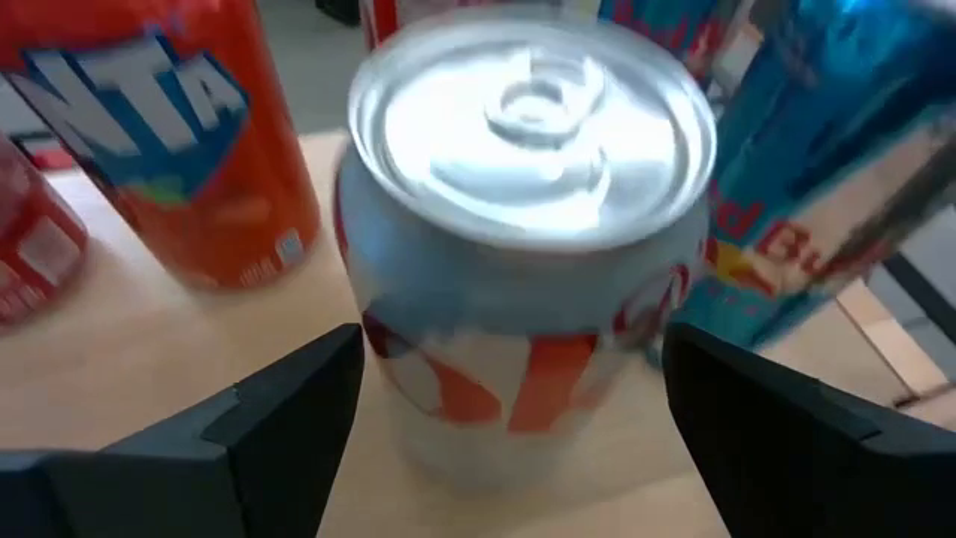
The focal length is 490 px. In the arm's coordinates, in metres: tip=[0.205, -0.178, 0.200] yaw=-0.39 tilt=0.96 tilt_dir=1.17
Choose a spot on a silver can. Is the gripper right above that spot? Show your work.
Silver can: at (523, 223)
Going straight down, the gripper lands at: (525, 350)
Offset right in the picture ≈ -0.005 m
Offset up in the picture ≈ -0.002 m
Picture right, in the arm's axes = (cos(yaw), sin(yaw)) = (cos(-0.39), sin(-0.39)) = (0.925, -0.380)
Picture up, in the arm's axes = (-sin(yaw), cos(yaw)) = (0.380, 0.925)
Move = offset right × picture right + offset up × picture up = -0.005 × (0.925, -0.380) + (-0.002) × (0.380, 0.925) = (-0.005, 0.000) m
New position = tip + move = (0.205, -0.178) + (-0.005, 0.000) = (0.200, -0.178) m
Distance to move = √((-0.005)² + 0.000²) = 0.005 m
Lined up (within 0.02 m)? 0.005 < 0.02, so yes
